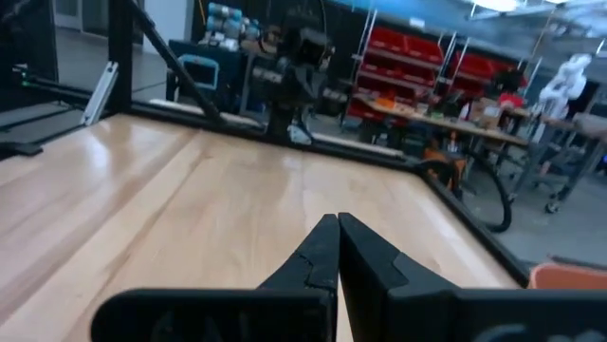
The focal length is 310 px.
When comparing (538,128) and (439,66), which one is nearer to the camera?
(538,128)

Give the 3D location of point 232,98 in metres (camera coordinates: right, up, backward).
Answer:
(-0.628, 0.654, -2.678)

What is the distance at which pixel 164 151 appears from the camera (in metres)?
0.551

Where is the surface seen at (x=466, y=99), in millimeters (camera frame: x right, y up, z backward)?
(1910, 875, -3613)

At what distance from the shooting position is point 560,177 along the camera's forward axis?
3529 millimetres

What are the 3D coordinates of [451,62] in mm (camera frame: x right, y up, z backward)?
(2072, 1562, -4294)

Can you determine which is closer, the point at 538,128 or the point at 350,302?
the point at 350,302

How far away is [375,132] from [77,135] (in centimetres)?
269.6

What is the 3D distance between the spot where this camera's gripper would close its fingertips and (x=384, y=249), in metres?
0.035

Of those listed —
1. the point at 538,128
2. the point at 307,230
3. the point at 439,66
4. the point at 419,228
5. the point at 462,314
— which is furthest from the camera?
the point at 439,66

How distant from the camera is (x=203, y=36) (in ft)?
8.910

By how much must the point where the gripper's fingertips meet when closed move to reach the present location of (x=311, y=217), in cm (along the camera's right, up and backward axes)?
(0.0, -4.7, -35.5)

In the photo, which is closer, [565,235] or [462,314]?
[462,314]

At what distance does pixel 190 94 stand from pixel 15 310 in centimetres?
52.2

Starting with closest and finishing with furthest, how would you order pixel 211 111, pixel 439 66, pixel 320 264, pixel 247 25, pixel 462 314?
pixel 462 314
pixel 320 264
pixel 211 111
pixel 247 25
pixel 439 66

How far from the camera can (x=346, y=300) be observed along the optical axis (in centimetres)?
9.0

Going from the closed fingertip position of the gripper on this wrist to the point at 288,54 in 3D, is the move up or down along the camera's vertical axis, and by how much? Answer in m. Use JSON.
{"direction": "up", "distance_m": 0.223}

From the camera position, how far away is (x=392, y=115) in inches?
123.95

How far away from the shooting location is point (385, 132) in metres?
2.979

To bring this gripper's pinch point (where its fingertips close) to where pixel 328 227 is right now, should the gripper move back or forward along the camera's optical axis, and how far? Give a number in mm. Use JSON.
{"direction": "back", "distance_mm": 18}

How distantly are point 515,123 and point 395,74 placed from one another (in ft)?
4.980

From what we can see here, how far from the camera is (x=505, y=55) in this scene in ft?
14.711

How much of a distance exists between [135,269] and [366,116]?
3.235m

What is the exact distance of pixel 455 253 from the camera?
46.0cm

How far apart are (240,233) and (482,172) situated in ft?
12.278

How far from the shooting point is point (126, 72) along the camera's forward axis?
0.647m

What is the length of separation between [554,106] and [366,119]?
182.3 cm
